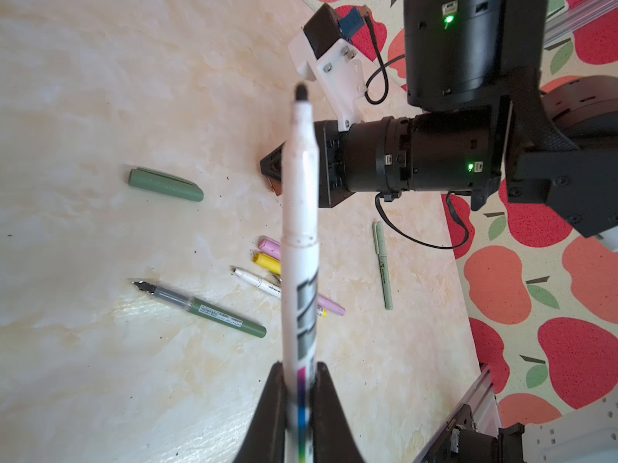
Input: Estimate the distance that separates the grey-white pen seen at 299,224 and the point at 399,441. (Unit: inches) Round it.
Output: 18 in
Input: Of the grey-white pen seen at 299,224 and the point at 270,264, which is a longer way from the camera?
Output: the point at 270,264
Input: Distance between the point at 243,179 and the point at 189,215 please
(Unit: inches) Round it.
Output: 3 in
